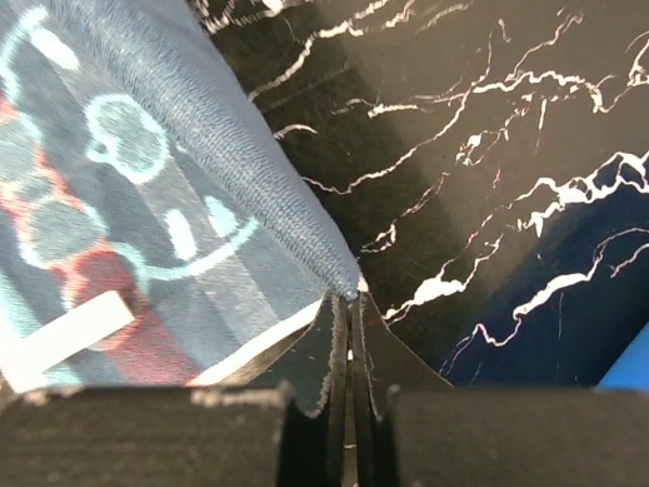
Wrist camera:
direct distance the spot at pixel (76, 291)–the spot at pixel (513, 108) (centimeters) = 24.5
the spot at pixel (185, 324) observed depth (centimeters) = 23.9
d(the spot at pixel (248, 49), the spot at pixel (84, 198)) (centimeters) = 11.1
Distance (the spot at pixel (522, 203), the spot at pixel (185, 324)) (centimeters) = 18.8
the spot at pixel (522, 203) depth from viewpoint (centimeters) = 26.5
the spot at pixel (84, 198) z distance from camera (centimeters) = 23.8
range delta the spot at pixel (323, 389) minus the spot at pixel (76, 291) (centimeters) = -15.7
